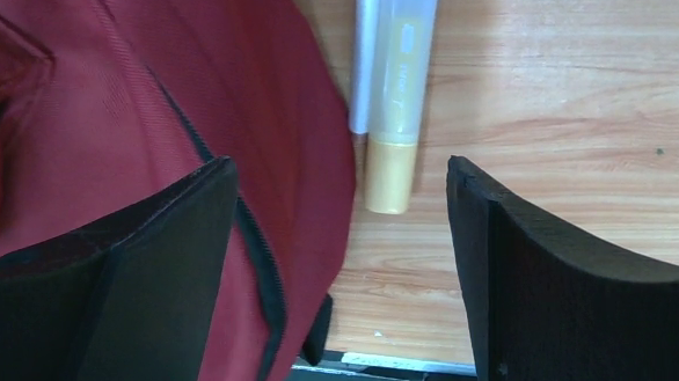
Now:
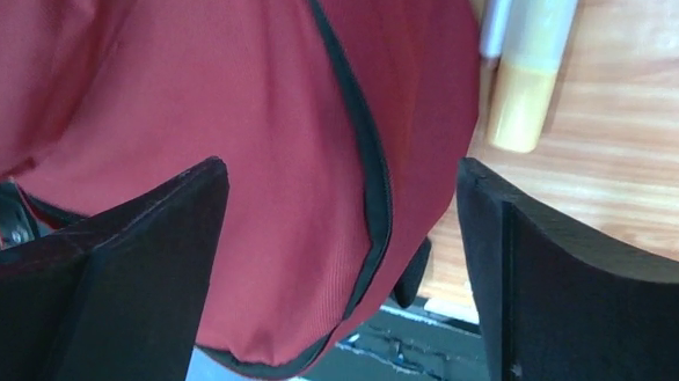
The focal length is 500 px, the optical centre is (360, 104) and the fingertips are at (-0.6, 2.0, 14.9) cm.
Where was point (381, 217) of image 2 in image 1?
[273, 291]
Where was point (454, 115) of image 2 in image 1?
[332, 192]
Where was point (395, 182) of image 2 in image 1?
[283, 260]
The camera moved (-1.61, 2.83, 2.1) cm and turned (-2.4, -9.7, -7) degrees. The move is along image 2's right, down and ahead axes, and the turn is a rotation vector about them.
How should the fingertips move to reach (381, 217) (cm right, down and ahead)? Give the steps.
In image 1: (273, 291)
Lens distortion: small
Corrected for the turn = (273, 291) rotated by (2.4, 9.7, 7) degrees = (339, 258)
Disparity in x = 339 - 381 = -42 px
Pixels from centre = 339 - 360 = -21 px
Depth = (focal length * move right - pixels from centre * move ahead) / disparity = (500 * (-1.61) - (-21) * 2.1) / (-42) = (-805 - (-44.1)) / (-42) = -760.9 / (-42) = 18.1 cm
Right of the camera = (x - centre x) * depth / focal length = (381 - 360) * 18.1 / 500 = 0.8 cm
Down from the camera = (y - centre y) * depth / focal length = (217 - 104) * 18.1 / 500 = 4.1 cm
From the fingertips = (right, down, depth) - fingertips = (0.8, 4.1, 18.1) - (-0.6, 2.0, 14.9) = (1.4, 2.1, 3.2) cm
Between the fingers? no
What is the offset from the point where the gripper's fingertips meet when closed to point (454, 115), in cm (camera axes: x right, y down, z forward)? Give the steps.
In image 1: (332, 192)
Lens distortion: small
Corrected for the turn = (332, 192) rotated by (2.4, 9.7, 7) degrees = (407, 172)
Disparity in y = 172 - 115 = 57 px
Pixels from centre = 172 - 104 = 68 px
Depth = (focal length * move down - pixels from centre * move ahead) / disparity = (500 * 2.83 - 68 * 2.1) / 57 = (1415 - 142.8) / 57 = 1272.2 / 57 = 22.3 cm
Right of the camera = (x - centre x) * depth / focal length = (454 - 360) * 22.3 / 500 = 4.2 cm
Down from the camera = (y - centre y) * depth / focal length = (115 - 104) * 22.3 / 500 = 0.5 cm
From the fingertips = (right, down, depth) - fingertips = (4.2, 0.5, 22.3) - (-0.6, 2.0, 14.9) = (4.8, -1.5, 7.4) cm
Between the fingers? no
